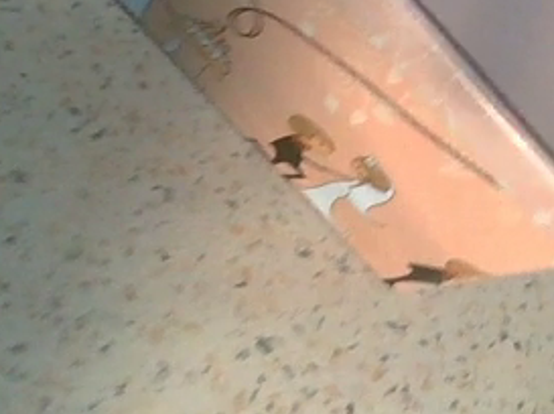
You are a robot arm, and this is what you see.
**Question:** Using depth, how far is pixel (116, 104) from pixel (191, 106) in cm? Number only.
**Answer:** 2.0

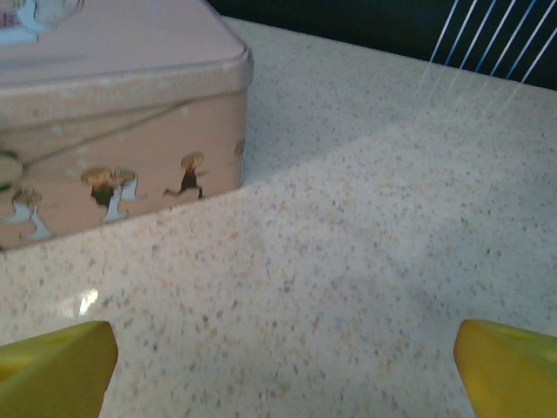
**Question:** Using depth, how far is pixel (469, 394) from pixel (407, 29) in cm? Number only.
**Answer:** 42.5

